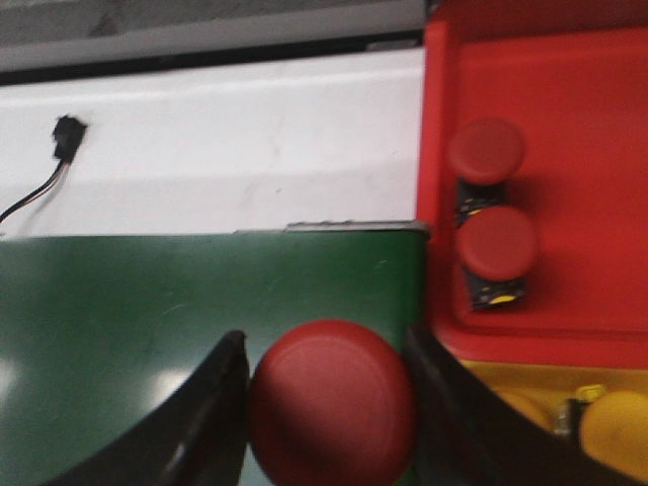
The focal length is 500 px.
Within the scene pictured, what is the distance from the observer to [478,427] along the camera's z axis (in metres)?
0.073

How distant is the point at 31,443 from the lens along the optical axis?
0.902 ft

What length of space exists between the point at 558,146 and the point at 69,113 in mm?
406

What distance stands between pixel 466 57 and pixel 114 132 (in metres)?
0.296

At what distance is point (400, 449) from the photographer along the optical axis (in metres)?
0.095

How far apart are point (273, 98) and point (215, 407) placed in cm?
35.2

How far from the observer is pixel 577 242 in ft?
1.004

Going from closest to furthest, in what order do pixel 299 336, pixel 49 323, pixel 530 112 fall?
pixel 299 336 < pixel 49 323 < pixel 530 112

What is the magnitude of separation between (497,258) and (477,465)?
186mm

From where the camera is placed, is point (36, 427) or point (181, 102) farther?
point (181, 102)

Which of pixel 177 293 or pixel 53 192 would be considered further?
pixel 53 192

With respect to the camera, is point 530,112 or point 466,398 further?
point 530,112

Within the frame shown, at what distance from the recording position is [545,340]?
0.265 m

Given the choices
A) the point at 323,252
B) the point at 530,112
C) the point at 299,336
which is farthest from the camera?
the point at 530,112

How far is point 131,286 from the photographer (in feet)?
0.966

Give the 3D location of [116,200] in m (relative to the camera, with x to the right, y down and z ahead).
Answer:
(-0.166, -0.025, 0.407)

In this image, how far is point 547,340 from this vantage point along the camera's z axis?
10.41 inches

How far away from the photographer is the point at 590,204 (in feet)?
1.027

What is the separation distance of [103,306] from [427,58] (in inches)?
10.51

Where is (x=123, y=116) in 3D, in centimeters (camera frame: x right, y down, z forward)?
(-17.3, -10.0, 43.9)

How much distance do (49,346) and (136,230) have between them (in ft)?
0.394

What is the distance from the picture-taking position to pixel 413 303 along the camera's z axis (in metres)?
0.253

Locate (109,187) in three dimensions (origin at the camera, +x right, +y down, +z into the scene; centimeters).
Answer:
(-17.4, -3.6, 41.4)
